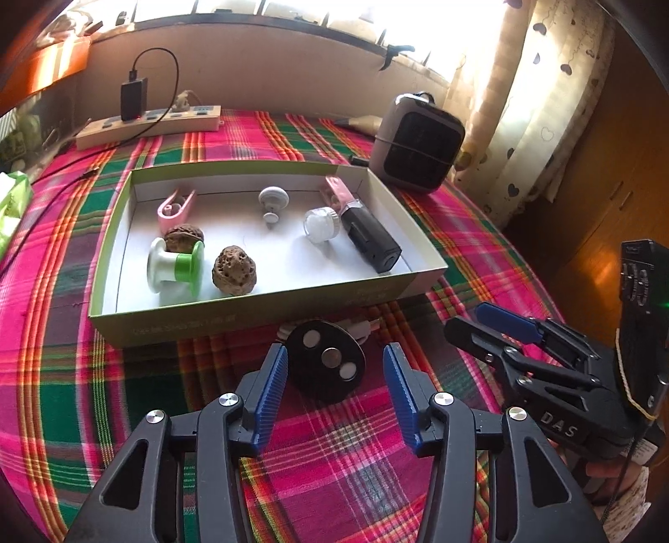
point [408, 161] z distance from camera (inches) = 12.0
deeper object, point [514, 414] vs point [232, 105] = point [232, 105]
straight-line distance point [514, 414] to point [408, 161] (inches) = 12.6
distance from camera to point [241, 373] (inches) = 5.1
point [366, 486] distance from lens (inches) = 4.3
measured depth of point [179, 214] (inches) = 6.4
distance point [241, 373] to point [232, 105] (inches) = 21.0
